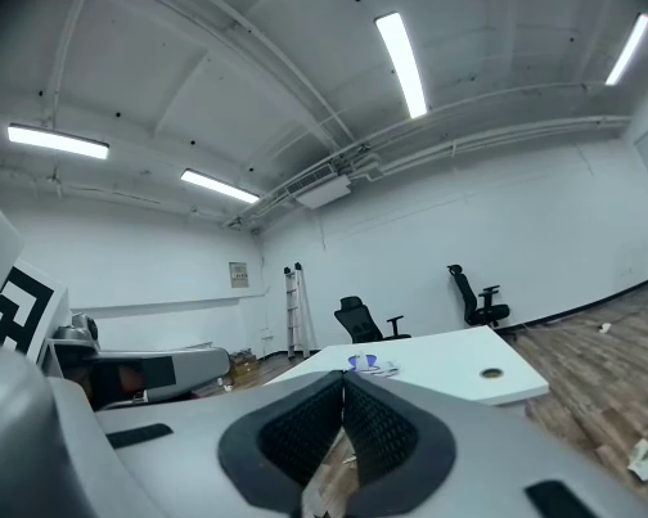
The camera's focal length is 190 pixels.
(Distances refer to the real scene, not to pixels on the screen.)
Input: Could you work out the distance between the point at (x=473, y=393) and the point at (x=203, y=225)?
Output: It's about 4.44 metres.
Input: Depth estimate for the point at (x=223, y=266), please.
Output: About 3.79 metres.
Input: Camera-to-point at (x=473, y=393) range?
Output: 0.30 metres, roughly.
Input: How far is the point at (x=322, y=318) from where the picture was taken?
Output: Depth: 3.64 metres.
